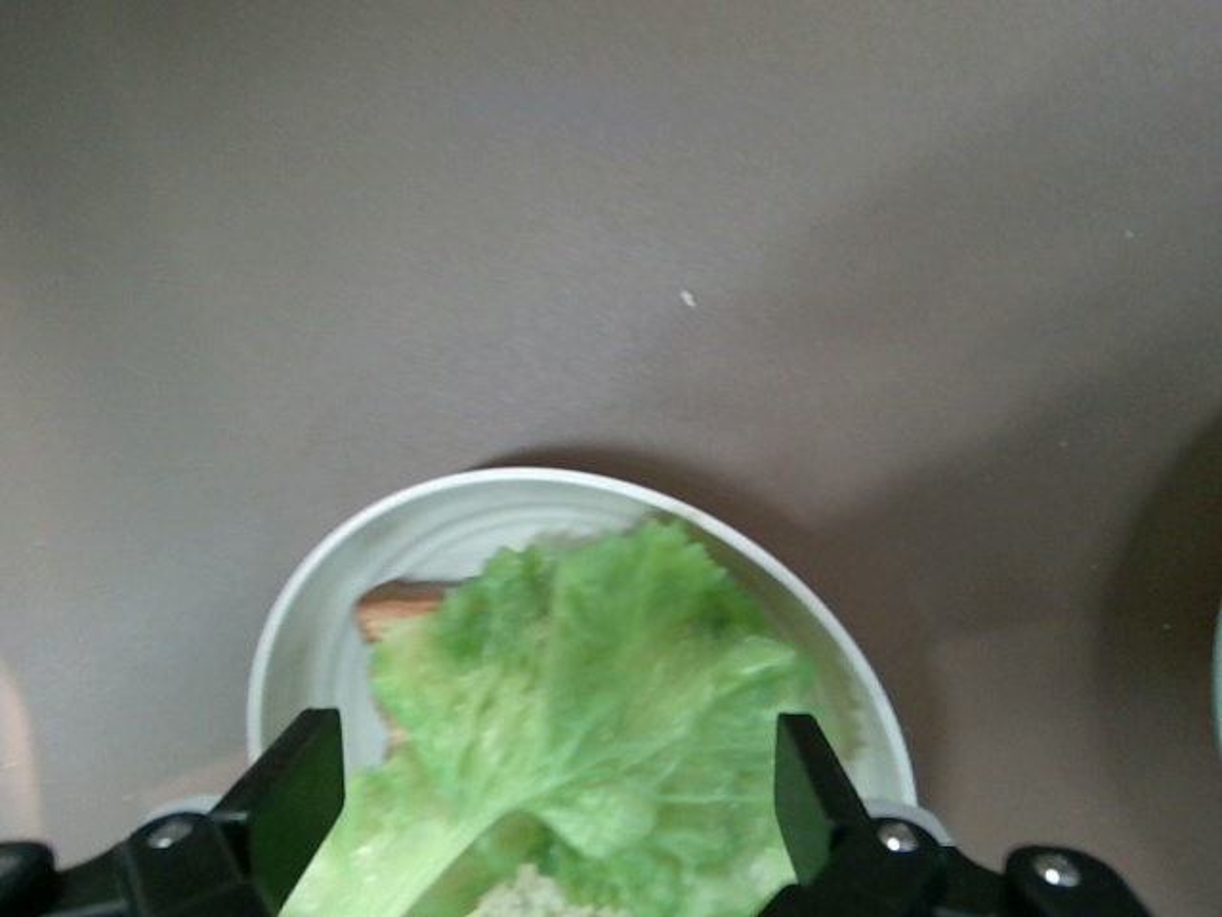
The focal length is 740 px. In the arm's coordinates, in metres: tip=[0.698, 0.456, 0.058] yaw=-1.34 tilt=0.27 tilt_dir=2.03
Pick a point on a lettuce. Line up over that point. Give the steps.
Lettuce: pixel (575, 728)
Going straight down, the gripper lands at: (592, 687)
Error right in the image ≈ -0.003 m
Error up in the image ≈ -0.010 m
Image right, in the arm's axes = (cos(yaw), sin(yaw)) = (cos(-1.34), sin(-1.34)) = (0.229, -0.973)
Image up, in the arm's axes = (-sin(yaw), cos(yaw)) = (0.973, 0.229)
Move = error right × image right + error up × image up = -0.003 × (0.229, -0.973) + (-0.010) × (0.973, 0.229) = (-0.010, 0.001) m
Target = tip + move = (0.698, 0.456) + (-0.010, 0.001) = (0.688, 0.457) m
Length of the move = √((-0.010)² + 0.001²) = 0.010 m
Lined up before the move (within 0.02 m)? 0.010 < 0.02, so yes
